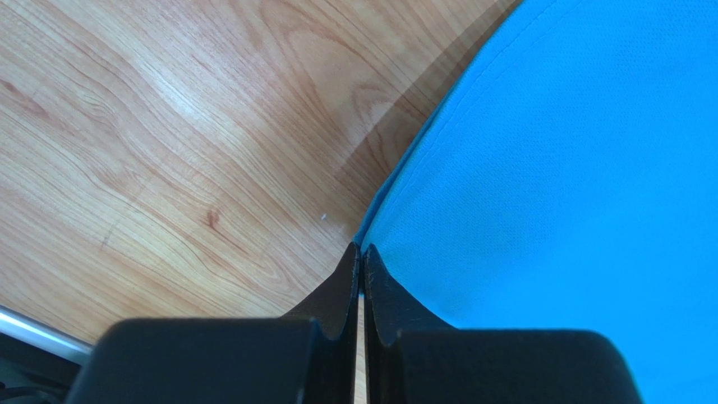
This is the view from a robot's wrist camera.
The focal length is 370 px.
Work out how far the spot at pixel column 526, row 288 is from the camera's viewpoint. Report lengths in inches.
7.6 in.

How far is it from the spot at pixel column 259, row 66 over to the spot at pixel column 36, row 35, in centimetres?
6.9 cm.

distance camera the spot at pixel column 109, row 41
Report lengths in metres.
0.119 m.

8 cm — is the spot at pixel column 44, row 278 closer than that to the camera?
No.

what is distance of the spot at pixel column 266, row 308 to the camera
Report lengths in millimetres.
176 mm.

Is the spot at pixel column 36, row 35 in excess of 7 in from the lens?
No.

